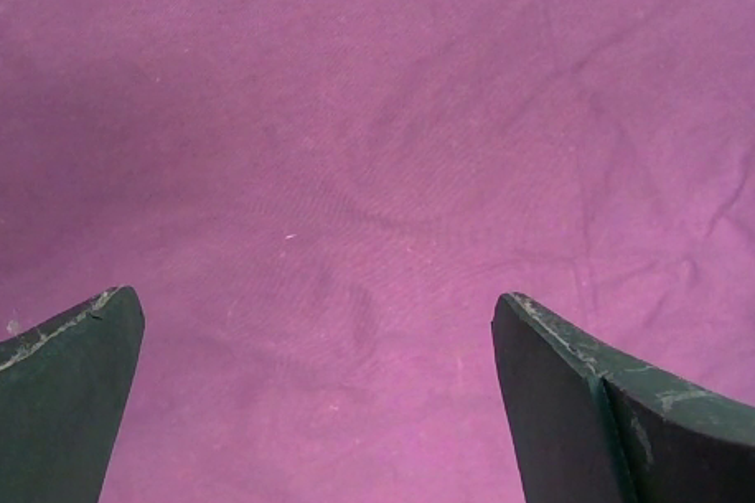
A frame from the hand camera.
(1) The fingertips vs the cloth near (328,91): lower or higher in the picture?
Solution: lower
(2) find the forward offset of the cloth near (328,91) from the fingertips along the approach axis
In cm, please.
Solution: 11.9 centimeters
